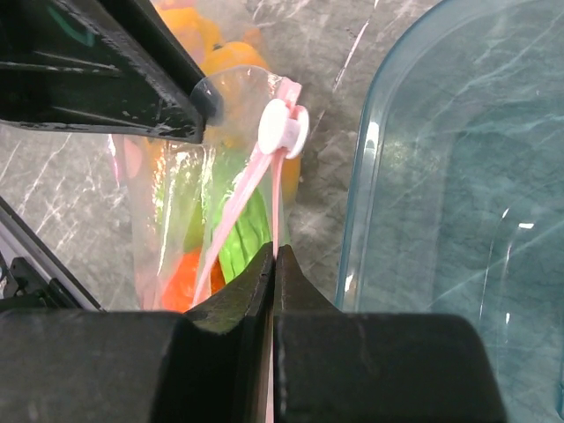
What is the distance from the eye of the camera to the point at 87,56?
12.3 cm

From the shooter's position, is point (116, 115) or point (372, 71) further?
point (372, 71)

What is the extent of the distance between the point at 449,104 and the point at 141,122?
0.208 m

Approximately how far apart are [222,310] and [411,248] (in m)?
0.205

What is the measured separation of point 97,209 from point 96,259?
6.2 cm

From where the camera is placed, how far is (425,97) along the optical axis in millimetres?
252

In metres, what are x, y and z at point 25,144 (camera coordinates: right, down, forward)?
(-0.394, -0.098, 0.511)

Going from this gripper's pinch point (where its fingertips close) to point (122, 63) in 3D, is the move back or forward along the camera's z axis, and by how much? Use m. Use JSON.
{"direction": "back", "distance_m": 0.027}

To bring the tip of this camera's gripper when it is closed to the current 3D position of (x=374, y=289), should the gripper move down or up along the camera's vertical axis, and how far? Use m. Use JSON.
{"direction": "down", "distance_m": 0.043}

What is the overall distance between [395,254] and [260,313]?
19.9cm

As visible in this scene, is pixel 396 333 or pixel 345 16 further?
pixel 345 16

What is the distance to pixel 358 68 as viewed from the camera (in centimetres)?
27.6

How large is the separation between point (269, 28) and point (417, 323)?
0.335 m

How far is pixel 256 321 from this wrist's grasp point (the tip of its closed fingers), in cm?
7.6

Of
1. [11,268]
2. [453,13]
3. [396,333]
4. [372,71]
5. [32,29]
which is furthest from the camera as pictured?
[11,268]

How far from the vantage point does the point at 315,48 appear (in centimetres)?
29.4

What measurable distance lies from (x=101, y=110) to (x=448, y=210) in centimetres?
21.9

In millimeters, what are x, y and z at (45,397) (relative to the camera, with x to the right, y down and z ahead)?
(-21, 16, 29)

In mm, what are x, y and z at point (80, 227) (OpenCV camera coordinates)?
(-268, 23, 441)

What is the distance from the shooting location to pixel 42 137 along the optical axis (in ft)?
1.599

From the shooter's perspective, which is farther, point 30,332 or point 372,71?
point 372,71

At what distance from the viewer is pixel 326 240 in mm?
285

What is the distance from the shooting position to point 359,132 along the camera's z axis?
0.195 meters

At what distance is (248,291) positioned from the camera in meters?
0.092

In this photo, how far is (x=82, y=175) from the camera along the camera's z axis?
44.2 cm

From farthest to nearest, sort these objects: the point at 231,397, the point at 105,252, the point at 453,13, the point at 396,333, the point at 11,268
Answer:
the point at 11,268
the point at 105,252
the point at 453,13
the point at 231,397
the point at 396,333

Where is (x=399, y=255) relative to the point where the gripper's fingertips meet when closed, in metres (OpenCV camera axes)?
(0.088, 0.015, 0.109)
